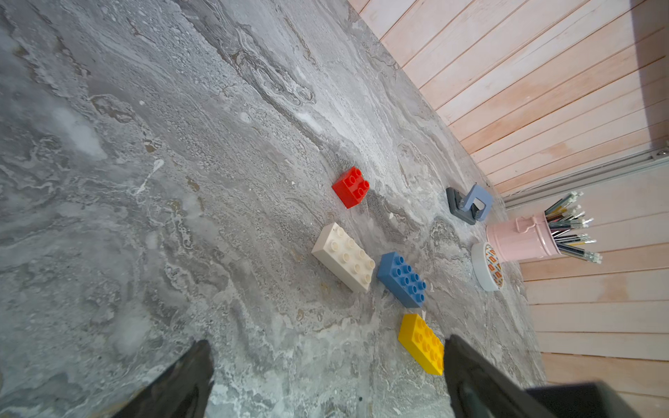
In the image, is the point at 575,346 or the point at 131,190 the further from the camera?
the point at 575,346

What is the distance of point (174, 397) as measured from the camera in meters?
0.071

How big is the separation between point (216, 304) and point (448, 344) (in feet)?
0.461

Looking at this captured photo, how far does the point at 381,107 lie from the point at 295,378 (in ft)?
1.251

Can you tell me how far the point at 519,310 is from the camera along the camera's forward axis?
57.3 centimetres

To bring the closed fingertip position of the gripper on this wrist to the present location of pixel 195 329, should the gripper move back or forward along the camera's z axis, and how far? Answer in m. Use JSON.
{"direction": "forward", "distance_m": 0.052}

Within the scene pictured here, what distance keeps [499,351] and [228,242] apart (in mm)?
508

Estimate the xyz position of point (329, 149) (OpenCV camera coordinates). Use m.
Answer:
(0.001, -0.071, 0.280)

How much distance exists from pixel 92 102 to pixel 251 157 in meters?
0.103

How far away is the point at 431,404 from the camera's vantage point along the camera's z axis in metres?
0.267

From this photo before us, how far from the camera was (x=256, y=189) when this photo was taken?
20.3 cm

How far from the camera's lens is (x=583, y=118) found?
570 mm

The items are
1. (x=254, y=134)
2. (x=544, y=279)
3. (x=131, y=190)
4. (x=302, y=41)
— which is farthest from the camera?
(x=544, y=279)

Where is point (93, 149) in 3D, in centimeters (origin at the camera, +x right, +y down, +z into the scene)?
(-14.1, -3.6, 14.1)

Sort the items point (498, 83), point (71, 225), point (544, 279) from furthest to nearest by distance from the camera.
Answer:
point (544, 279)
point (498, 83)
point (71, 225)

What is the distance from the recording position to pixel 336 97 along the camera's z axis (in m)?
0.322

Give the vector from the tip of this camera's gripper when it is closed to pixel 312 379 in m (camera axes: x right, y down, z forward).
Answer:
(-0.013, 0.073, 0.091)

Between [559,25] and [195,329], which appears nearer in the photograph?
[195,329]

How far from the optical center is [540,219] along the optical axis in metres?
0.497

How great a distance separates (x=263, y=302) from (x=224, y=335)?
3.3 cm

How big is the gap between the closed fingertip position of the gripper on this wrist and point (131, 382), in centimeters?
11.2

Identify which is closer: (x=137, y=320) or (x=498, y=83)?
(x=137, y=320)

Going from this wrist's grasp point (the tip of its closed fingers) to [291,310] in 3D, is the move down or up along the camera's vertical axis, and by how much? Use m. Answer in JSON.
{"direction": "down", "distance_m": 0.024}

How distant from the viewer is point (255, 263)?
184 mm

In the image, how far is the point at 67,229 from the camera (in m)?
0.125

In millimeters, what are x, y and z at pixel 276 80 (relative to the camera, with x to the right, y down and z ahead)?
(-57, -137, 257)
